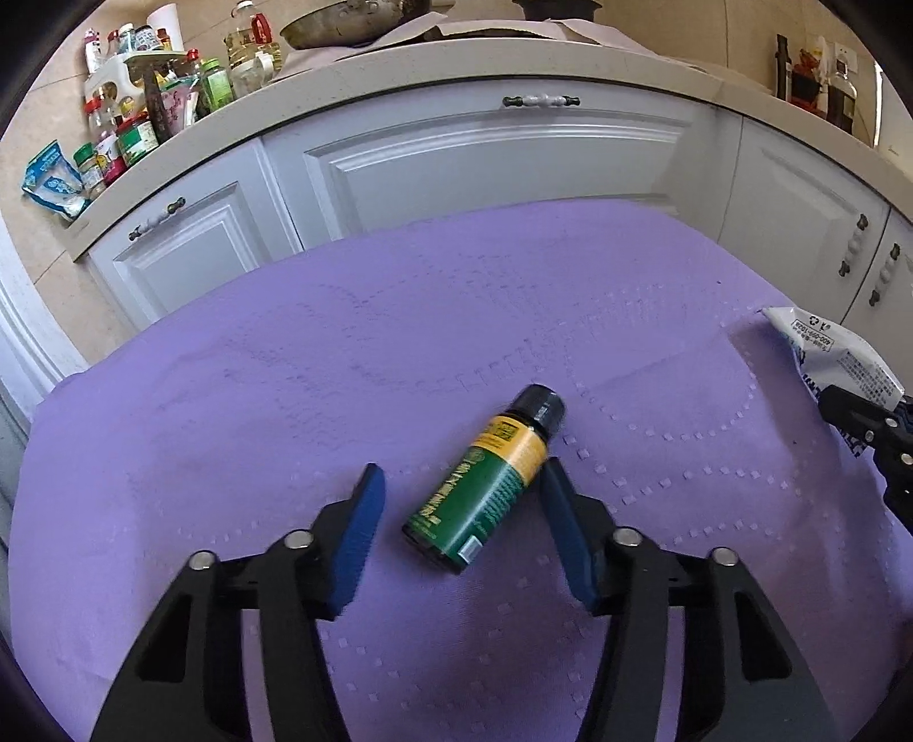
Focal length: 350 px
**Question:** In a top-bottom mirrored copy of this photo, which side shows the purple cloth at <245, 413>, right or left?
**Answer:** left

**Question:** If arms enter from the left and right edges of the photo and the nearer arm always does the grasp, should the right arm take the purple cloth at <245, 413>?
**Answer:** no

